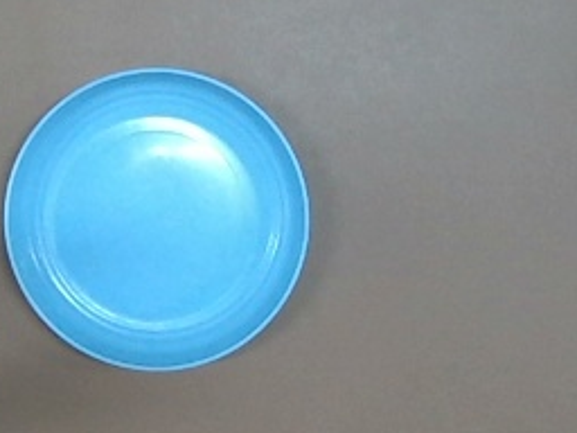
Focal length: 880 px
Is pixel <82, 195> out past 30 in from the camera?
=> nope
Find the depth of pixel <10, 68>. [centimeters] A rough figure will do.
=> 56 cm
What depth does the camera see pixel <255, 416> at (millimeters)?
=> 607 mm
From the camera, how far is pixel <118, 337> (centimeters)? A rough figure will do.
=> 58 cm
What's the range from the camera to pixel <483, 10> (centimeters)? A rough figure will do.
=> 60 cm
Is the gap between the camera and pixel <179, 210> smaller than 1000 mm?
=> yep
